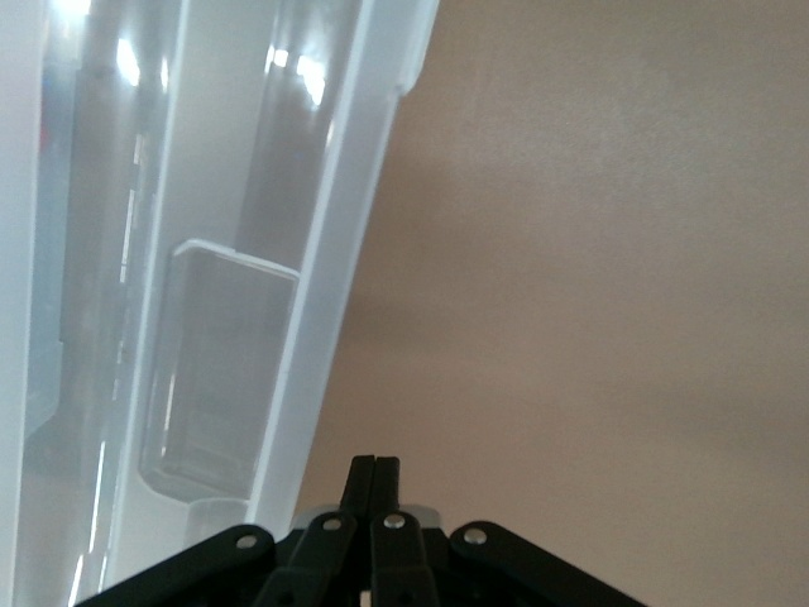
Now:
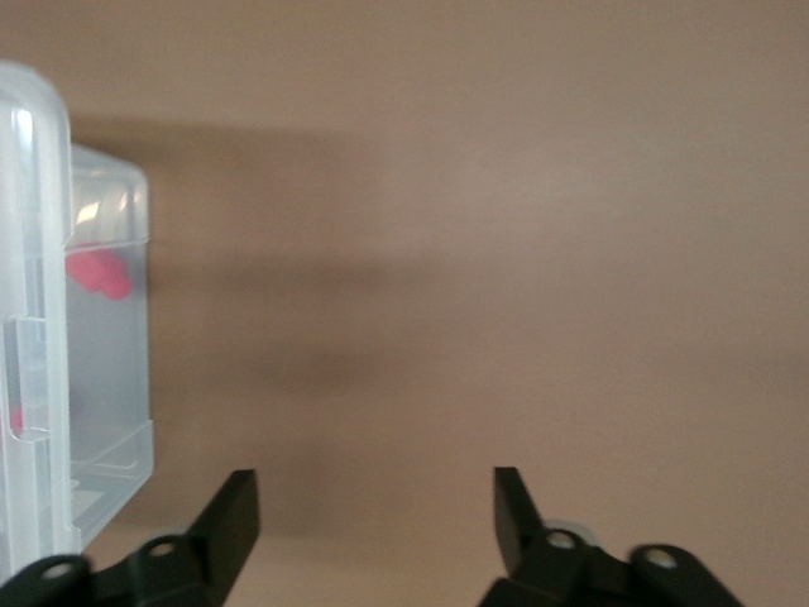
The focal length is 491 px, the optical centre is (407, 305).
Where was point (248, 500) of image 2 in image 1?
on the gripper
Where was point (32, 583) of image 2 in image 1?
on the gripper
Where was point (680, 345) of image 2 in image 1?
out of view
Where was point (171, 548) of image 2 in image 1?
on the gripper
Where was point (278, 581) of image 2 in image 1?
hidden
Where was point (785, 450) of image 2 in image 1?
out of view
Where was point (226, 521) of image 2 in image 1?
on the gripper
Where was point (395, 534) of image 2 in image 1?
hidden
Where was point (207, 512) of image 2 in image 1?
on the gripper
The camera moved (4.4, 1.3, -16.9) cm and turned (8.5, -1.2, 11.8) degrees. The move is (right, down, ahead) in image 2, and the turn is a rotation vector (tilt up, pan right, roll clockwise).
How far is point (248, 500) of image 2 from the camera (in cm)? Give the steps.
Same point in image 1: it moves with the camera, so can't triangulate
Depth ≈ 14.6 cm
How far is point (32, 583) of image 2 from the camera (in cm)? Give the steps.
Same point in image 1: it moves with the camera, so can't triangulate
Depth ≈ 9.7 cm
